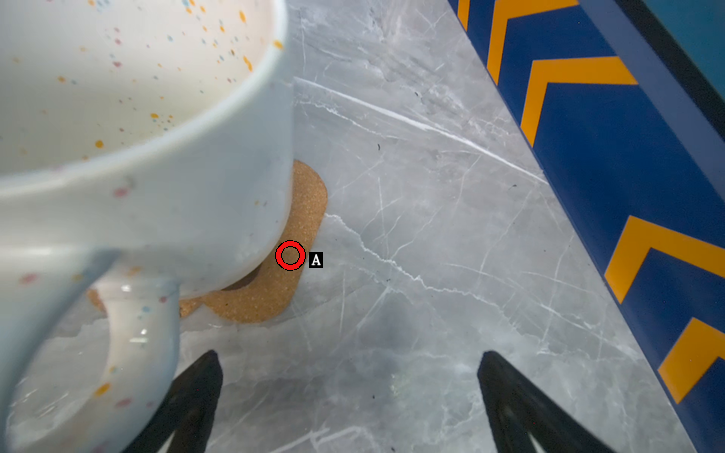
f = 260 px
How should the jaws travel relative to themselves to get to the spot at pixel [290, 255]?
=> Go 34 mm left, 7 mm up and 56 mm forward.
